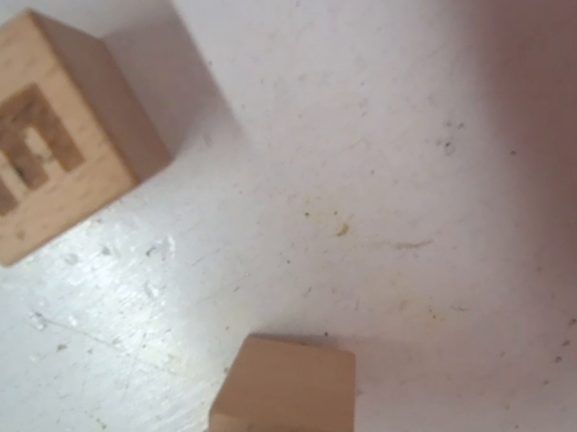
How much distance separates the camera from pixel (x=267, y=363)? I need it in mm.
99 mm
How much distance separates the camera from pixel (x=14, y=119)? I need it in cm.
6.7 cm
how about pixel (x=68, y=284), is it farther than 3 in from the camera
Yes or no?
Yes
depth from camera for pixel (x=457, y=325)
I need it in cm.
11.4 cm
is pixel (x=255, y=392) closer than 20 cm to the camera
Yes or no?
Yes
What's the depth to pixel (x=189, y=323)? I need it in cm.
10.9 cm
